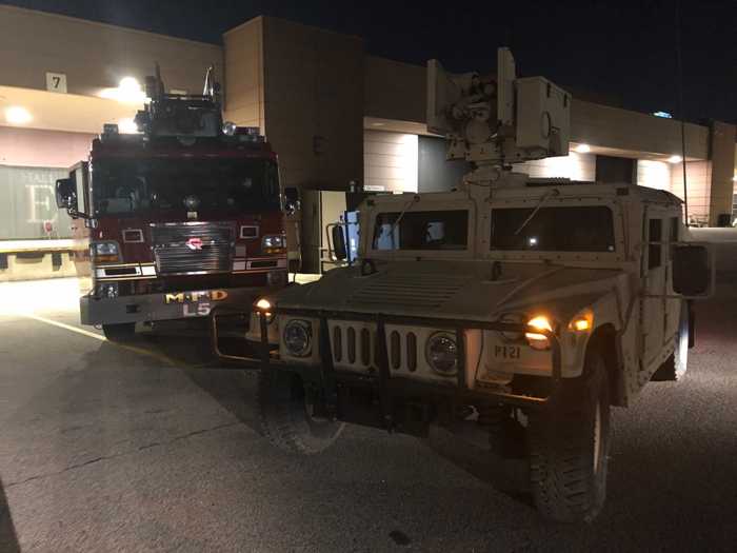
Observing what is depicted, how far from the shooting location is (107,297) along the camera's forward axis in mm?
7371

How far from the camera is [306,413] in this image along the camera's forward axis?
430 centimetres

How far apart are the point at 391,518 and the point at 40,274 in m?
17.3

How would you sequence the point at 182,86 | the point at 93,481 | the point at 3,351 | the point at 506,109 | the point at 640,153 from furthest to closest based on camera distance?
the point at 640,153, the point at 182,86, the point at 3,351, the point at 506,109, the point at 93,481

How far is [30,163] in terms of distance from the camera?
18.7 meters

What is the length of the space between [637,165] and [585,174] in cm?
731

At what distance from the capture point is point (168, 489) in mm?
3875

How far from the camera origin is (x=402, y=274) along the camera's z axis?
4285mm

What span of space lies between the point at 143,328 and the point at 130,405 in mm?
4534

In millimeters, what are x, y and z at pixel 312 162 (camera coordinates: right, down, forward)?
(-1593, -3217, 17859)

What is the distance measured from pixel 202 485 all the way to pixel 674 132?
38852mm

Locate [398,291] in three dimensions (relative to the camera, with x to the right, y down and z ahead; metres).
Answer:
(0.18, 0.09, 3.85)

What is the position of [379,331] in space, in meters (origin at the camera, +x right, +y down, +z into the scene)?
(0.06, 0.30, 3.43)

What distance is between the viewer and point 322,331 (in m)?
3.64

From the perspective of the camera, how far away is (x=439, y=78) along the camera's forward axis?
5.50 metres

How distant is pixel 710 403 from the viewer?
17.9ft

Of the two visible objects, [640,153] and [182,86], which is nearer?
[182,86]

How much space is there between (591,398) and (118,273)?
5.87 m

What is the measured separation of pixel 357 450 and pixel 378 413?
3.50ft

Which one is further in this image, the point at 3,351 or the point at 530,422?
the point at 3,351

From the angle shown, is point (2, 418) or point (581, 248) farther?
point (2, 418)

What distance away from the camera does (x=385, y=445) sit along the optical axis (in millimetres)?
4574

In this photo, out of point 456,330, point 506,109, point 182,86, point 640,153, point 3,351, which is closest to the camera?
point 456,330
